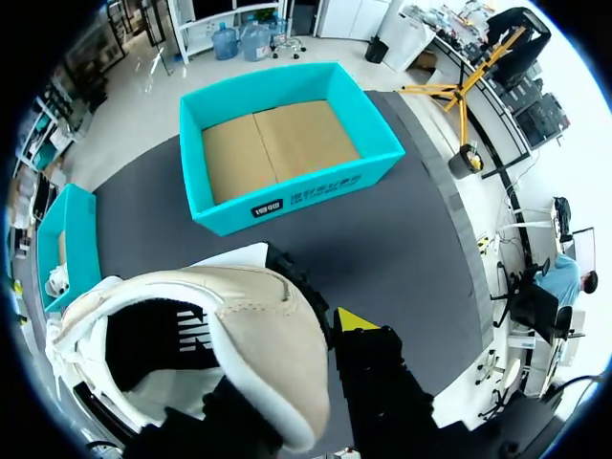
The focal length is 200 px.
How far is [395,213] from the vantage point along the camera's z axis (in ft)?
1.491

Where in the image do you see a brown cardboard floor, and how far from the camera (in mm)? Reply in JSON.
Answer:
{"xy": [273, 143], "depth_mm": 426}

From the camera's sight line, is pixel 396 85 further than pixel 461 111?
Yes

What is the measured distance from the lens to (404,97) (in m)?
1.607

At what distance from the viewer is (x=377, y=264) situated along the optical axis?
42.5cm

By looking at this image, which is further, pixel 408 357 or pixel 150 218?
pixel 408 357

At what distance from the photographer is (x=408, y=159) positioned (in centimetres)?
49.5

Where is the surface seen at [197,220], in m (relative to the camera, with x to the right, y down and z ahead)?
(-0.173, -0.021, 0.247)

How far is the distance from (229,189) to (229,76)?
184.5cm

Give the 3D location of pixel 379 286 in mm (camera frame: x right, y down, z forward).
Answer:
(131, 112, 418)

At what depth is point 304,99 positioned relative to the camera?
45.3cm

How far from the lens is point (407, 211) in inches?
18.21

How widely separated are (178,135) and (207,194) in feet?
0.843

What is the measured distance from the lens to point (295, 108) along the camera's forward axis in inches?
17.90

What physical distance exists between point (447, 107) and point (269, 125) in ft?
6.778

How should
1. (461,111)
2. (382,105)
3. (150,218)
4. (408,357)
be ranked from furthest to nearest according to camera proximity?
(461,111) → (382,105) → (408,357) → (150,218)

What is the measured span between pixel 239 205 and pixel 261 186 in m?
0.148

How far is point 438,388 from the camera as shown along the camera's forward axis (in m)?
0.397
